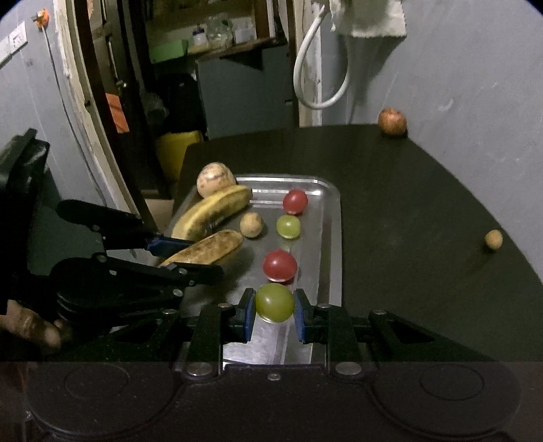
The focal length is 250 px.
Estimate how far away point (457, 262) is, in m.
0.246
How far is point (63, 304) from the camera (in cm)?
9.4
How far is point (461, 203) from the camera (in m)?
0.321
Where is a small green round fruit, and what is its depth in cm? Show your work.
Pixel: (274, 300)
Endpoints: (274, 283), (274, 322)
Span in pixels = 322 − 283 = 39 px
Real span ≈ 2.3 cm
Depth = focal length × real span ÷ span in pixels = 250 × 2.3 ÷ 39 = 14.7 cm
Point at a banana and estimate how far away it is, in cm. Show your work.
Pixel: (199, 221)
Endpoints: (201, 200), (219, 223)
Span in pixels = √((219 − 201)² + (223 − 200)²) = 29 px
Real span ≈ 3.5 cm
Depth = focal length × real span ÷ span in pixels = 250 × 3.5 ÷ 29 = 30.2 cm
